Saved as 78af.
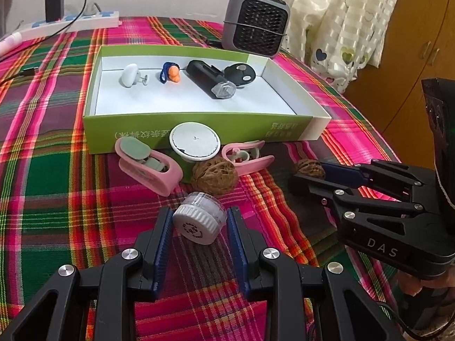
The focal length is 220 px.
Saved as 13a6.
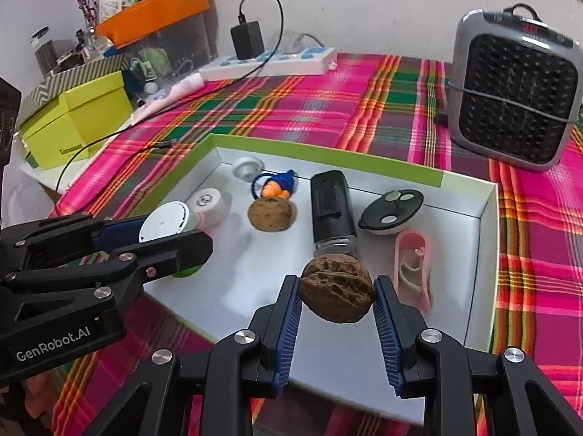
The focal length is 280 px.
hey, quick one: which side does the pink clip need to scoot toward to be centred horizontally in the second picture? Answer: left
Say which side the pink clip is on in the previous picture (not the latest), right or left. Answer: left
